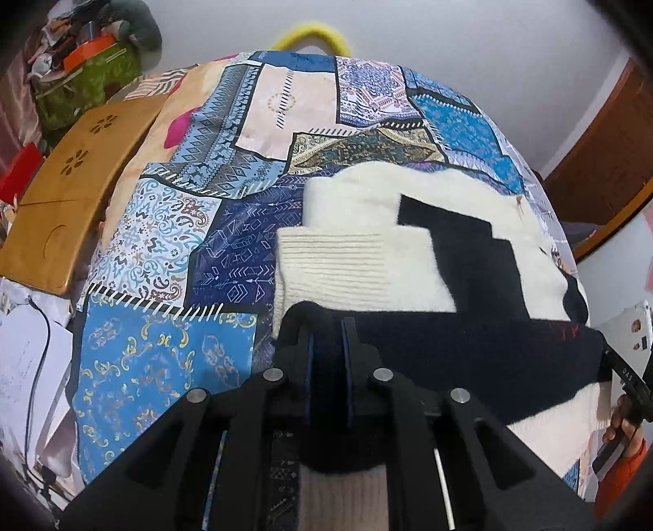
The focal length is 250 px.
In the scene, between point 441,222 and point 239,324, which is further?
point 441,222

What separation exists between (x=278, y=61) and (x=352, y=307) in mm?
613

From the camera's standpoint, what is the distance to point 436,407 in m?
0.065

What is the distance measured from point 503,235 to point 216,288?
0.278m

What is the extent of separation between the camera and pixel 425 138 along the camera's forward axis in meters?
0.365

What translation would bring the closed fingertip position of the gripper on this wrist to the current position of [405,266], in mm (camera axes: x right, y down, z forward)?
(54, -33, 35)

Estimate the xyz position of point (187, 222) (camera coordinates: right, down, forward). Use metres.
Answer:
(-0.144, -0.042, 0.228)

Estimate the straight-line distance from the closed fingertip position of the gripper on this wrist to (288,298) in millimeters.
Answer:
28

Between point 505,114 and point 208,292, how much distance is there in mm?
1998

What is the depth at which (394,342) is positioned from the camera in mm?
130

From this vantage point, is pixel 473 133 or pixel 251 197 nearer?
pixel 251 197

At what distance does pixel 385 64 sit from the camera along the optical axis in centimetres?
47.9

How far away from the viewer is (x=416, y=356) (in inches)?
4.95

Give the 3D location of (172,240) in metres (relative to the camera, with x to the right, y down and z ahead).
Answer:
(-0.154, -0.023, 0.216)

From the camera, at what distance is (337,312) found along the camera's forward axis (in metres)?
0.139

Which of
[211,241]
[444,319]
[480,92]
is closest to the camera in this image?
[444,319]

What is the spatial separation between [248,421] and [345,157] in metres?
0.357

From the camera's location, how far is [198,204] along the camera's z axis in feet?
0.796

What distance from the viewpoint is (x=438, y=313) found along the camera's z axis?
144 millimetres

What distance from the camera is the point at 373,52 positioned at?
97.0 cm

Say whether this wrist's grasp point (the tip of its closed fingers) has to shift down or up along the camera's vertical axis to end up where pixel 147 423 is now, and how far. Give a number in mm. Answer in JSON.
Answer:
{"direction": "down", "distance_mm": 93}

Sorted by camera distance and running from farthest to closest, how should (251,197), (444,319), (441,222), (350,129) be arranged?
(350,129) > (251,197) > (441,222) > (444,319)

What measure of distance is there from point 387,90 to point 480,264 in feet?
1.580

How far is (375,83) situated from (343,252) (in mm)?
492

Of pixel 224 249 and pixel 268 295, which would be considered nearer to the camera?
pixel 268 295

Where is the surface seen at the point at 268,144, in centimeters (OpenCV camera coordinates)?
(-9.4, -19.2, 36.5)

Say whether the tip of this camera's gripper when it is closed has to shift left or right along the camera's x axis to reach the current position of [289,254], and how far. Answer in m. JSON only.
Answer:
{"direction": "left", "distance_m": 0.023}
